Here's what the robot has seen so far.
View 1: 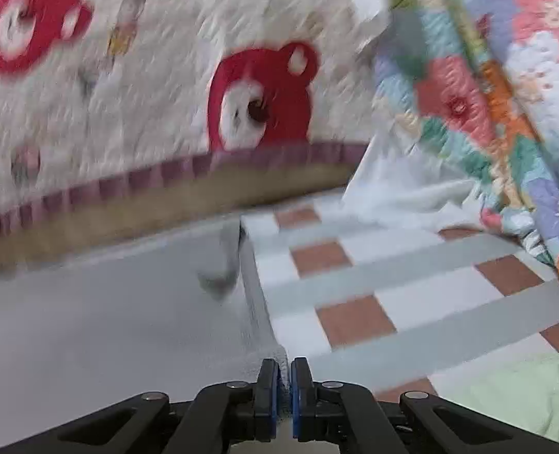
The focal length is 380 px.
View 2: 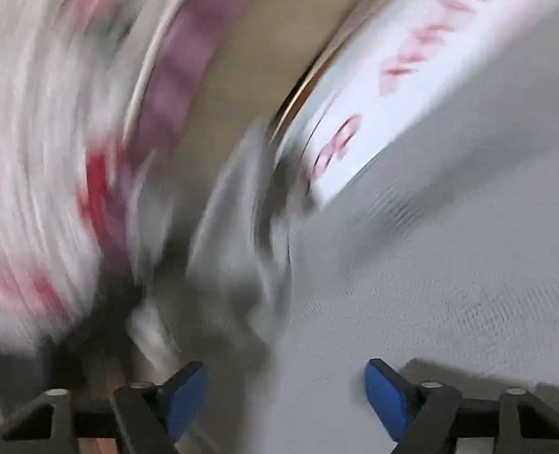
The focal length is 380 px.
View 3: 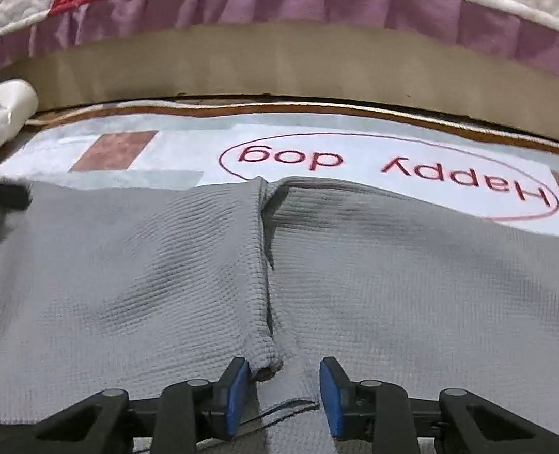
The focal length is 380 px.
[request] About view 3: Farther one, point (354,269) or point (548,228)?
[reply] point (548,228)
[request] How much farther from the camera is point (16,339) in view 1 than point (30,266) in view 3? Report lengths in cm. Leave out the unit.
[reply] 24.4
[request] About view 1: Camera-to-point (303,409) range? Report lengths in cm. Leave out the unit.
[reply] 8.9
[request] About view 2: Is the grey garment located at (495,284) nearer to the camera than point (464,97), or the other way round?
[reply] grey garment located at (495,284)
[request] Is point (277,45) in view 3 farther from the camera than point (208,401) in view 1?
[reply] yes
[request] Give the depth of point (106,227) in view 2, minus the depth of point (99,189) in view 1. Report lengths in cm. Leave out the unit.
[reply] -18.3
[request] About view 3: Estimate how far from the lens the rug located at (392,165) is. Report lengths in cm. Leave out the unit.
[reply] 28.7
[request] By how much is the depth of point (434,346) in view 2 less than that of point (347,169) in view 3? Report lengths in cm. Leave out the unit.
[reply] 14.2
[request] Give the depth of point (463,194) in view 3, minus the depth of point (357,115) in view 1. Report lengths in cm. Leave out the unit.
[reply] -39.1
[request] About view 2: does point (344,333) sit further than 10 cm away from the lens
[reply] yes
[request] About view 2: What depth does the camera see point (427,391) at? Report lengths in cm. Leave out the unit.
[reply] 8.7
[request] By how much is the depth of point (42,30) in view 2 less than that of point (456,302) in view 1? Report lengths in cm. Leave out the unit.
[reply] 12.7
